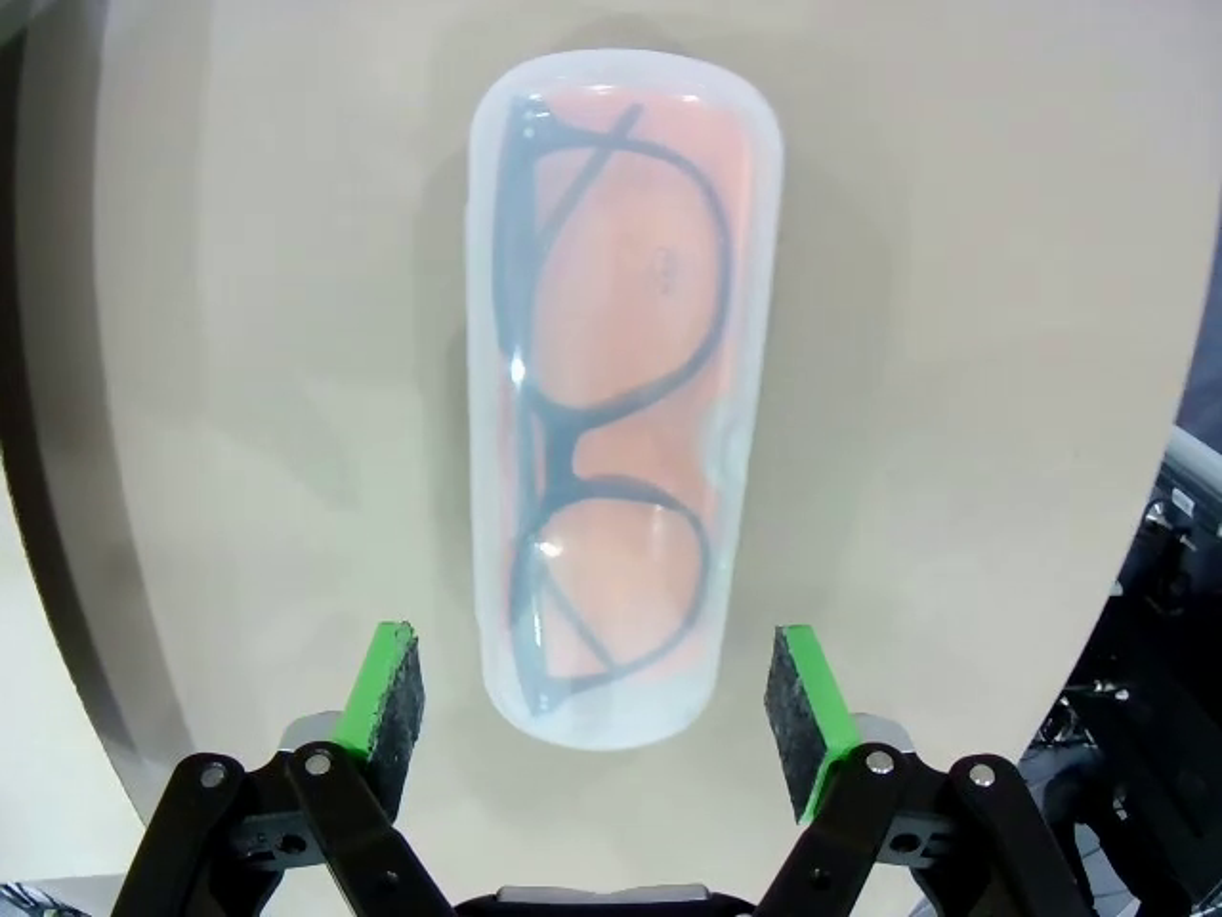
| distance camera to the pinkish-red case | 14.9 centimetres. |
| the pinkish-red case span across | 6.8 centimetres. |
